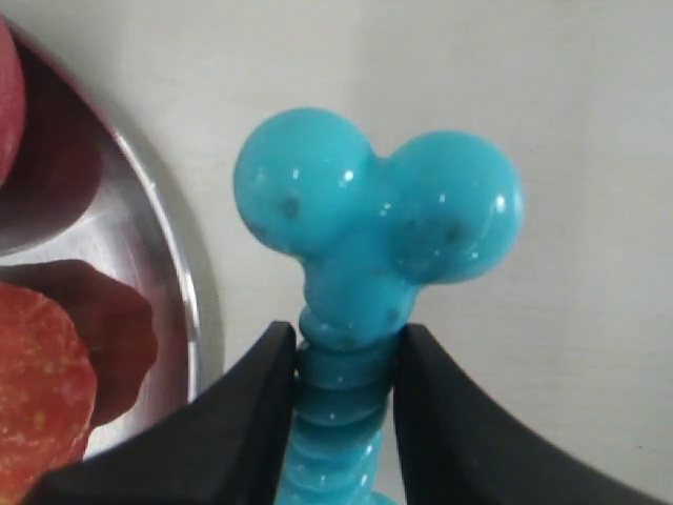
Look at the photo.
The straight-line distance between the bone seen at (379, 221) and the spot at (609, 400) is 15.8 cm.
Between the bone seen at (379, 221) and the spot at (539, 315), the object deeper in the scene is the spot at (539, 315).
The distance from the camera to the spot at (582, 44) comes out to 20.2 cm.
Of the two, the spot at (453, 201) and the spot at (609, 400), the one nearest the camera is the spot at (453, 201).
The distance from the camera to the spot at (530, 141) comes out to 20.0 cm.
